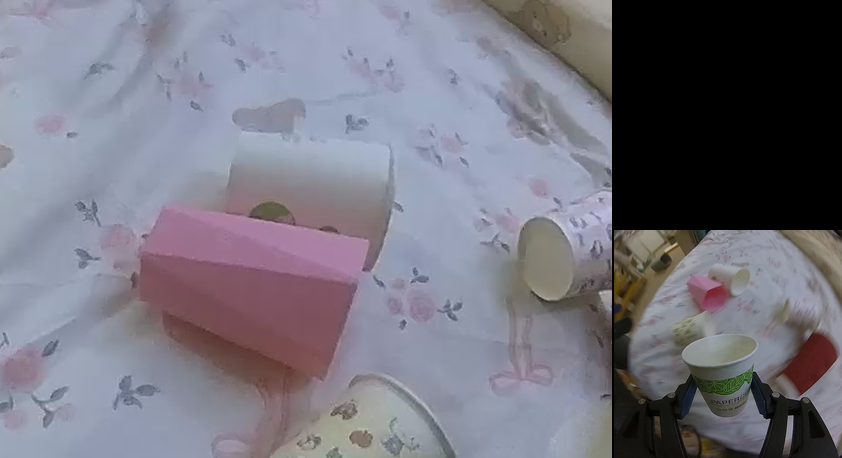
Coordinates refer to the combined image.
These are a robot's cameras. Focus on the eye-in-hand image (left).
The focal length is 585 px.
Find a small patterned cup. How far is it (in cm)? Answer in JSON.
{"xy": [587, 254], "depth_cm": 29.5}
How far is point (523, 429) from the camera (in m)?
0.290
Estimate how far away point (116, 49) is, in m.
0.371
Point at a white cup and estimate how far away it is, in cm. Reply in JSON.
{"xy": [312, 183], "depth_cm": 27.8}
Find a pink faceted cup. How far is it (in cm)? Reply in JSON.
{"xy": [251, 302], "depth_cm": 25.0}
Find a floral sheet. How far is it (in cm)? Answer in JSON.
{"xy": [123, 368], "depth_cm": 26.7}
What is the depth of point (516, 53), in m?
0.470
